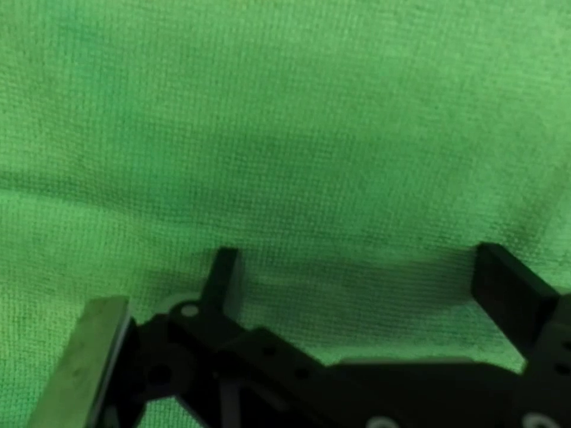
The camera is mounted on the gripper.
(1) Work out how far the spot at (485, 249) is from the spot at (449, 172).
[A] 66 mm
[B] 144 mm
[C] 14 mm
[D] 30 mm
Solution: D
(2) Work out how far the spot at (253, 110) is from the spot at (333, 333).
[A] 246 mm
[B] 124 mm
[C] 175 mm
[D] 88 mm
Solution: D
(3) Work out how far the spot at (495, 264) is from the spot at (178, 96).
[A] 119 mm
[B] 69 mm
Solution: A
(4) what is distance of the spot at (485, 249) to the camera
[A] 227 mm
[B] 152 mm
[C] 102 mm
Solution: B
